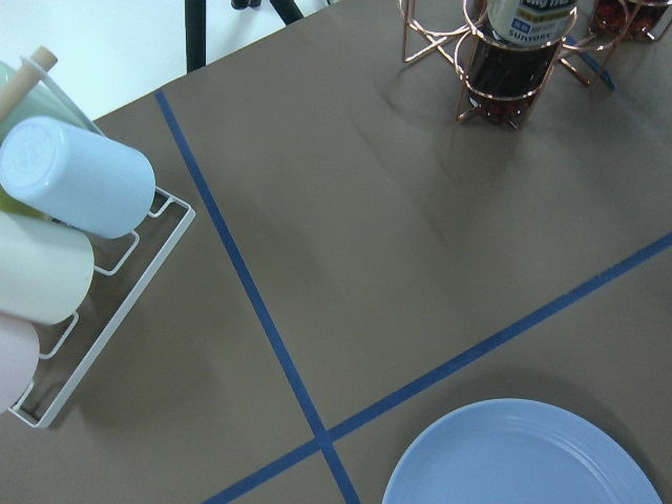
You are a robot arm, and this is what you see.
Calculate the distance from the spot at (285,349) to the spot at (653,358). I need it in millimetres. ~301 millimetres.
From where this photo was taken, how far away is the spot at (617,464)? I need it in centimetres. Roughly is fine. ~36 centimetres.
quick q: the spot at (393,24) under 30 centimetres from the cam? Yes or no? No.
